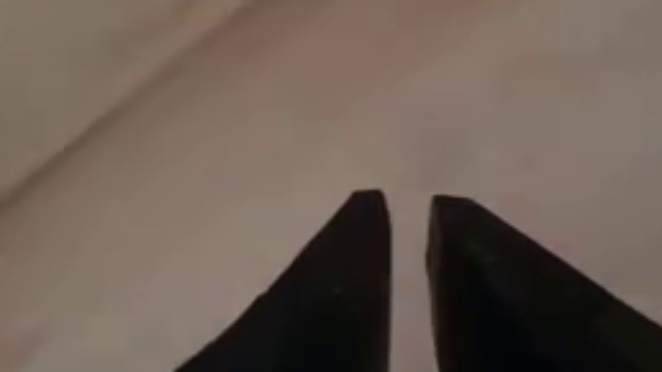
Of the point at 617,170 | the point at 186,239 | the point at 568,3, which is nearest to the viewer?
the point at 568,3

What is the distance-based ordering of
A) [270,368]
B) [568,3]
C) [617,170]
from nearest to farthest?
1. [270,368]
2. [568,3]
3. [617,170]

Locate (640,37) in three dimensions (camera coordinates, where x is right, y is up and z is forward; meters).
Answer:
(0.080, 0.039, 0.212)

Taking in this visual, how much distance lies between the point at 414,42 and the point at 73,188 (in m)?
0.110

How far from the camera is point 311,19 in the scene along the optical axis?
21.8cm

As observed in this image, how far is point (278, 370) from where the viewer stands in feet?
0.208

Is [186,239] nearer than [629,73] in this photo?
No

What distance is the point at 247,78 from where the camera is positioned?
8.96 inches

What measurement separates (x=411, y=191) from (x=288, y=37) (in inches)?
2.23

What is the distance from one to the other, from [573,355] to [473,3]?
15.9cm

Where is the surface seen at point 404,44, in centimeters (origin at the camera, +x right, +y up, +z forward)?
(2.0, 3.8, 21.9)

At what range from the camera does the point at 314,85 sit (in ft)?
0.745

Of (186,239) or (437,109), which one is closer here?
(437,109)

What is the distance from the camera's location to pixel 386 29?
21.8 centimetres

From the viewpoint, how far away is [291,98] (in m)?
0.229

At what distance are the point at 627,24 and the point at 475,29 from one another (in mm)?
39

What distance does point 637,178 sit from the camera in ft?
0.755

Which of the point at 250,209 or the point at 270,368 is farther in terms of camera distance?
the point at 250,209

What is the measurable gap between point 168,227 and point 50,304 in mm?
50

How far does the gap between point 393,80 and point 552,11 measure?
0.046 metres

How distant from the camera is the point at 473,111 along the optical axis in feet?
0.740

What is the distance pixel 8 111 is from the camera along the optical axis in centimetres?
23.9

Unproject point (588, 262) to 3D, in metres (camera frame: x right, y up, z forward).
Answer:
(0.075, -0.022, 0.244)
